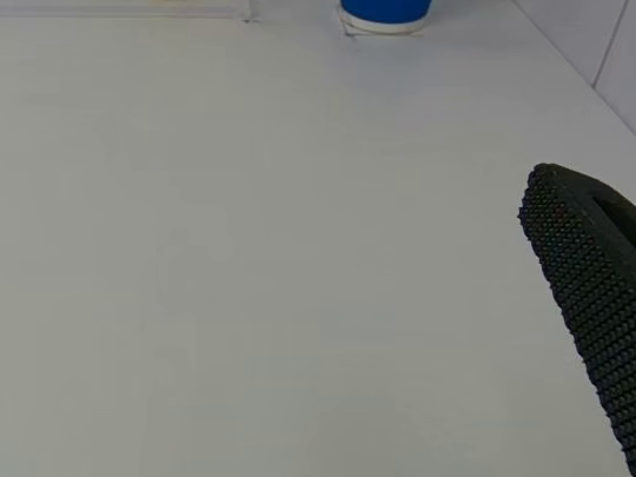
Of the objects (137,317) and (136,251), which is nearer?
(137,317)

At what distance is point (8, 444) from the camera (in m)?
0.240

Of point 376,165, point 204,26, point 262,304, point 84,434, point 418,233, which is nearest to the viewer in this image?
point 84,434

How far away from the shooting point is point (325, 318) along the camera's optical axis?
30.7 centimetres

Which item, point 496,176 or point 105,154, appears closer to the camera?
point 105,154

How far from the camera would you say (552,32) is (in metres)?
0.533

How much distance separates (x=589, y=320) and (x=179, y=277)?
221mm

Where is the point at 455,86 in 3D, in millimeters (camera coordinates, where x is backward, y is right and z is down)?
(-474, 78, -90)

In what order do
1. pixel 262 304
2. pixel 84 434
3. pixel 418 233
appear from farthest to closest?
pixel 418 233 > pixel 262 304 > pixel 84 434

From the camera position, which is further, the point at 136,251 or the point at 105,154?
the point at 105,154

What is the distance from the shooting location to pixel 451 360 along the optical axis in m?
0.300

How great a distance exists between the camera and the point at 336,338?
0.300 meters

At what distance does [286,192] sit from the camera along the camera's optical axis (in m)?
0.371

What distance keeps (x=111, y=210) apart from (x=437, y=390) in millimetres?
161

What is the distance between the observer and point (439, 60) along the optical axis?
0.498 m

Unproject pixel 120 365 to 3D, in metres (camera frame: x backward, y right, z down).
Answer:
(-0.273, -0.072, 0.047)

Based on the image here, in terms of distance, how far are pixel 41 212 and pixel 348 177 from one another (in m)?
0.149

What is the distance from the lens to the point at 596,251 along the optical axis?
111 millimetres

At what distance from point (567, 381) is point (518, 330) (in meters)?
0.027

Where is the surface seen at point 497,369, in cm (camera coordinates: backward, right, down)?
(-30.0, 6.4, 4.8)

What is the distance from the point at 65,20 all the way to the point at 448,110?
255 millimetres

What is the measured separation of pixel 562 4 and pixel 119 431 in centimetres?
40.6

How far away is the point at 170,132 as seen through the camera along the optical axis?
398 mm
